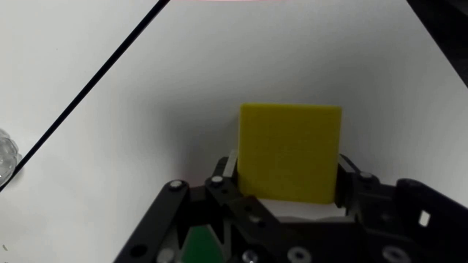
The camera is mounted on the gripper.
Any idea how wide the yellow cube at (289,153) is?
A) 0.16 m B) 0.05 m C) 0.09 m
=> B
